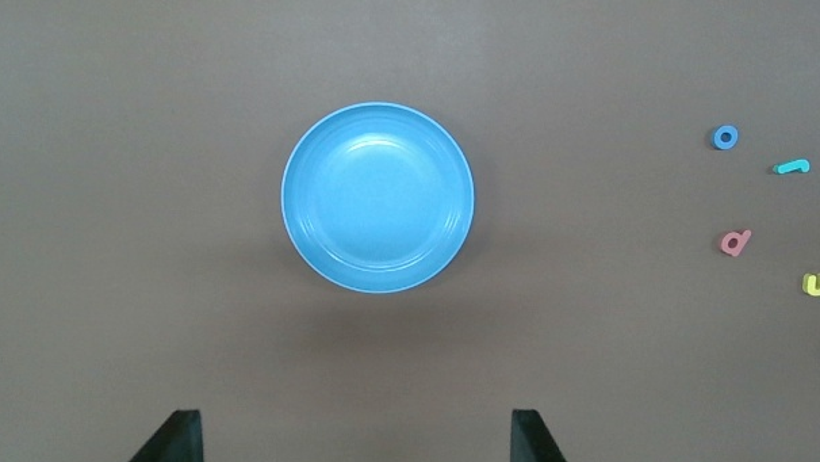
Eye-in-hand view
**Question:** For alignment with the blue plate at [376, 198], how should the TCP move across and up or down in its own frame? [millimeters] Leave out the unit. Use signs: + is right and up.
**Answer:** -5, 53

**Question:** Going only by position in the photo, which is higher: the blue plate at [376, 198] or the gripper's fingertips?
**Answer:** the blue plate at [376, 198]

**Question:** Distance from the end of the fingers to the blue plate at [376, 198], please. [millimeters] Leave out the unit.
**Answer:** 398

